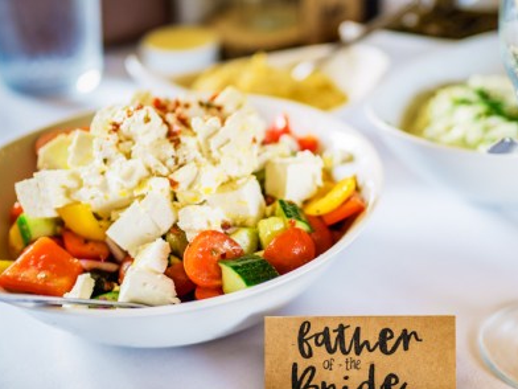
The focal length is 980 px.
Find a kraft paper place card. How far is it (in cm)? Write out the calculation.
Pixel: (360, 363)
Opposite edges: (264, 364), (455, 363)
Size in the image = √((455 - 264)² + (364 - 363)²) = 191 px
True size ≈ 10.0 cm
Distance = focal length · true size / size in the image = 980 · 10.0 / 191 = 51.3 cm
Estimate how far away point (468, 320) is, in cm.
58.4
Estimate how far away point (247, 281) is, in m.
0.52
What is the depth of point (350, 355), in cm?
51.2
